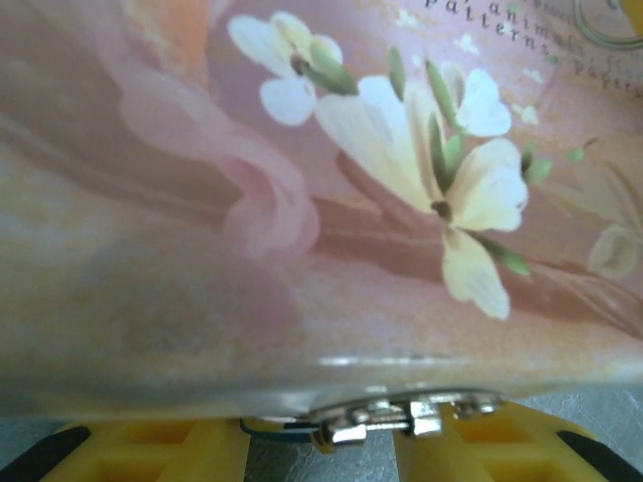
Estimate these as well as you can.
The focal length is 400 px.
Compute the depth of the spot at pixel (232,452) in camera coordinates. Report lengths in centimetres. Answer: 7.5 centimetres
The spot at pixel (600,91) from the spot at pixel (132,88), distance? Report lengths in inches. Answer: 2.6 inches
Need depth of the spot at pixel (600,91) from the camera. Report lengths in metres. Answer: 0.061 metres
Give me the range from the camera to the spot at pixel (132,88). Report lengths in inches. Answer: 1.2 inches
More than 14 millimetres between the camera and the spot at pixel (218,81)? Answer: yes
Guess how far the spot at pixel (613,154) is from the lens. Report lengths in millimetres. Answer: 58 millimetres
